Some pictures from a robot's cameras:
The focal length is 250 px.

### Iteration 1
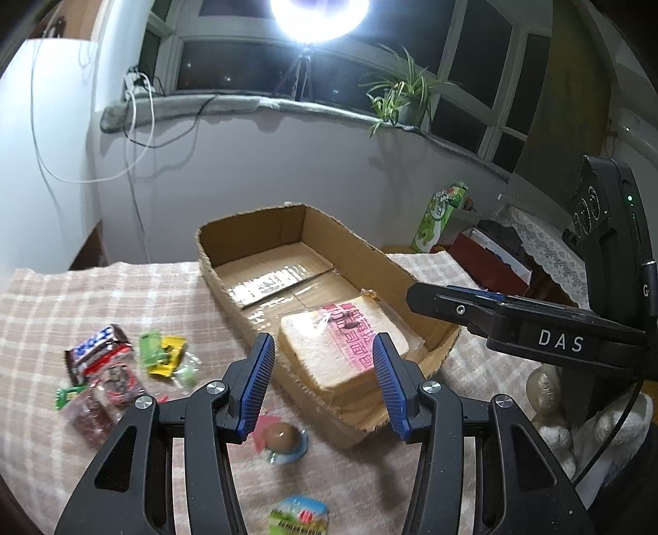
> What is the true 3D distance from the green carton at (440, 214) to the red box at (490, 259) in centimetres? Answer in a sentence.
A straight line from the green carton at (440, 214) to the red box at (490, 259) would be 24.6cm long.

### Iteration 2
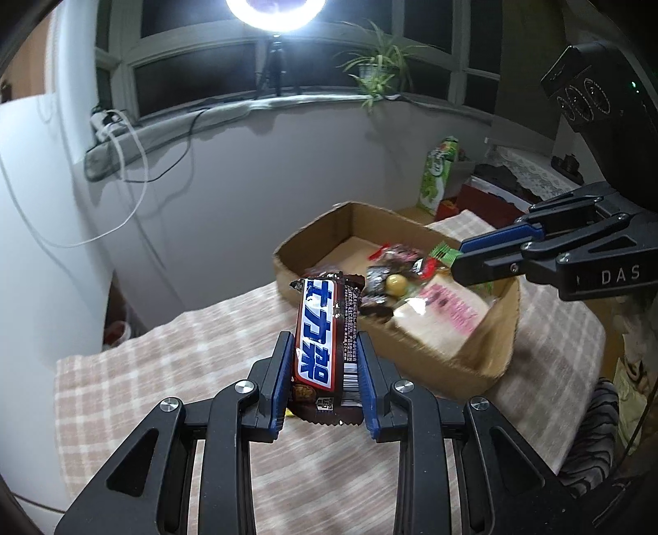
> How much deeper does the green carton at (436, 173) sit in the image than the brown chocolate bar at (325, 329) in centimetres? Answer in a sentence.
Subtracting the depth of the brown chocolate bar at (325, 329) from that of the green carton at (436, 173) gives 71.8cm.
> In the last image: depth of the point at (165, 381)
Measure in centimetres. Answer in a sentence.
From where the picture was taken, the point at (165, 381) is about 21.1cm away.
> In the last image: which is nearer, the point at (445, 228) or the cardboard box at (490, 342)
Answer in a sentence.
In the depth comparison of the point at (445, 228) and the cardboard box at (490, 342), the closer one is the cardboard box at (490, 342).
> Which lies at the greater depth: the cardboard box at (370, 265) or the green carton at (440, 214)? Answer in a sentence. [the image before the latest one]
In terms of distance to the camera, between the cardboard box at (370, 265) and the green carton at (440, 214) the larger belongs to the green carton.
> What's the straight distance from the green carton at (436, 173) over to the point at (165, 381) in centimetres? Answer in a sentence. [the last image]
The green carton at (436, 173) and the point at (165, 381) sit about 98.7cm from each other.
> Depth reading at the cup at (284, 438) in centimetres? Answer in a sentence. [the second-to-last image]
The depth at the cup at (284, 438) is 15.6cm.
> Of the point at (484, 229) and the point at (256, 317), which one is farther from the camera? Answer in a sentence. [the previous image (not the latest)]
Of the point at (256, 317) and the point at (484, 229), the one sitting further away is the point at (484, 229).
